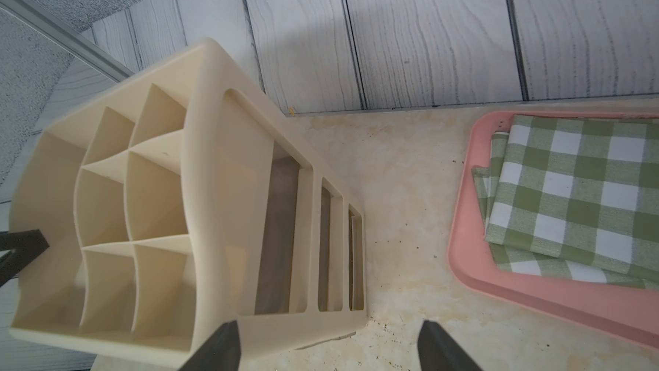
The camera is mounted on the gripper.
Measured from the camera, the pink tray near <479, 276> is 28.1 centimeters away.
The folded green checked cloth near <594, 200> is located 31.3 centimeters from the end effector's fingertips.
Laterally, the pink tray near <479, 276> lies away from the gripper tips by 16.7 centimeters right.
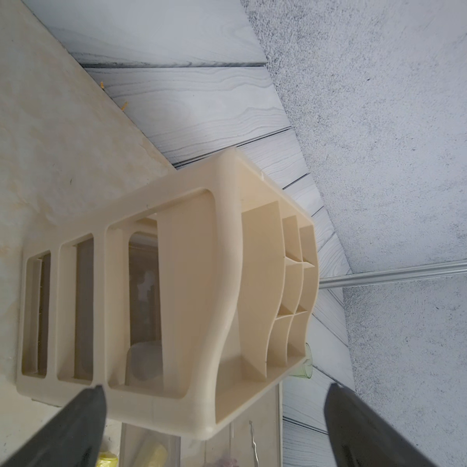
Measured from the camera, the organiser near <190, 283> is 16.6 centimeters away.
Laterally, the organiser near <190, 283> lies away from the gripper tips by 1.1 centimeters left.
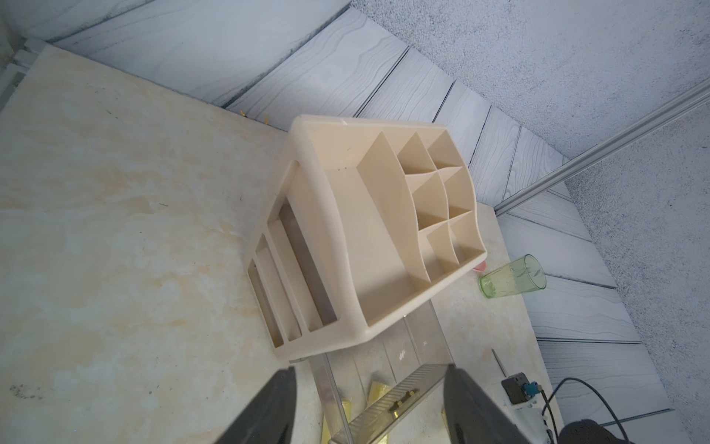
Measured from the camera, the organizer near <375, 231> is 24.8 centimeters away.
Laterally, the organizer near <375, 231> lies away from the gripper tips by 1.3 centimeters right.
